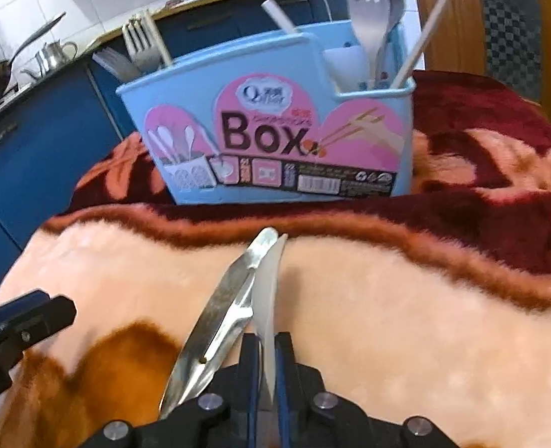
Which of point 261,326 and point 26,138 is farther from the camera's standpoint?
point 26,138

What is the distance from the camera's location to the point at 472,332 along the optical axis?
0.348 ft

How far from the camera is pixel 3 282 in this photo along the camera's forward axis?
9.48 inches

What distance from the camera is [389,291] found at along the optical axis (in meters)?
0.134

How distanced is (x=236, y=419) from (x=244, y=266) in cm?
9.4

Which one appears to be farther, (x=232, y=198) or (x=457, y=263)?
(x=232, y=198)

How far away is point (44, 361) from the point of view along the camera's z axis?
0.484 ft

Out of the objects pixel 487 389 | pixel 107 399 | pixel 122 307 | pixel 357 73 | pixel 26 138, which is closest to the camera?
pixel 487 389

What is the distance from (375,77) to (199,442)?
21.8cm

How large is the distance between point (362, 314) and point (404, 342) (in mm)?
23

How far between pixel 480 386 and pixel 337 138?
0.144m

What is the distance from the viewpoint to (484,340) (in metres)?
0.101

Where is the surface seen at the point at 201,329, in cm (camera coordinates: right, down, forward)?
(-3.5, 5.0, 13.6)

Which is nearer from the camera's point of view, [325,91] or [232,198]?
[325,91]

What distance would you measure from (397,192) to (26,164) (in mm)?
745

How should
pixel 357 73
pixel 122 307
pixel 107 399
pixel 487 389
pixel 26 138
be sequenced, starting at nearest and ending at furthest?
pixel 487 389, pixel 107 399, pixel 122 307, pixel 357 73, pixel 26 138

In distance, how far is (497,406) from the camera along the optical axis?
79 millimetres

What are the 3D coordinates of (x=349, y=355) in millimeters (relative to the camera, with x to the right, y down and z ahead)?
(31, 53, 115)

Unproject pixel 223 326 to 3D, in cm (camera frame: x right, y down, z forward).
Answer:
(-2.4, 4.7, 13.5)

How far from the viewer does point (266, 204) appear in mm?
208

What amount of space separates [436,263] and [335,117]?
0.306 feet

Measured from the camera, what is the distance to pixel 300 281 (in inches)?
5.95

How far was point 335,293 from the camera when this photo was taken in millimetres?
140
